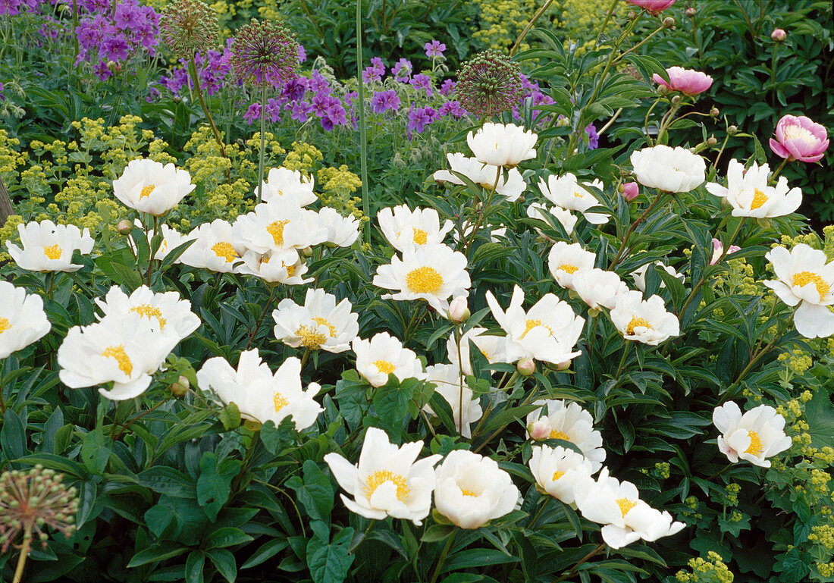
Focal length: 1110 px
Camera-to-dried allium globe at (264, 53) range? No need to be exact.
~1.60m.
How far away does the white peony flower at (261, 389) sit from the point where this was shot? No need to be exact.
~0.98m.
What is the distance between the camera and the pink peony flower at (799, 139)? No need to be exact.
~1.43m.
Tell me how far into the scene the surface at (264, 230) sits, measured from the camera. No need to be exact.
~1.19m.
